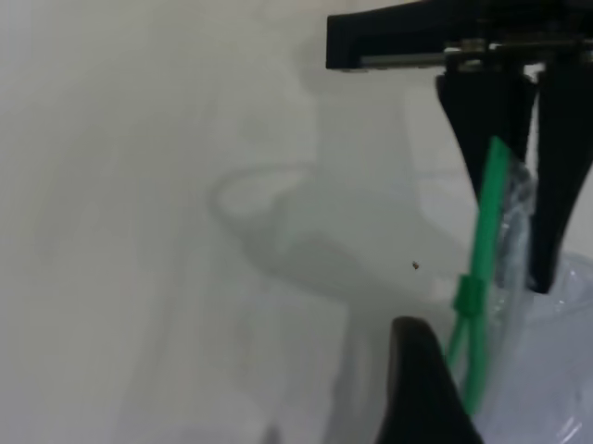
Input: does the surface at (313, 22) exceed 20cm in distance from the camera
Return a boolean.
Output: True
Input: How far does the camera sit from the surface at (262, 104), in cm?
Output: It's about 39.1cm away.
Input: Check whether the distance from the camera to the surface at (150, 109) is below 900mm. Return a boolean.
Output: True
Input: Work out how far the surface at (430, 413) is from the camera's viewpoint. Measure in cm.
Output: The camera is 8.8cm from the surface at (430, 413).
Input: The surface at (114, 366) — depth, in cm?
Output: Estimated at 31.1cm.
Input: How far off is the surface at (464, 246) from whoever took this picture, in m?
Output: The surface at (464, 246) sits about 0.362m away.
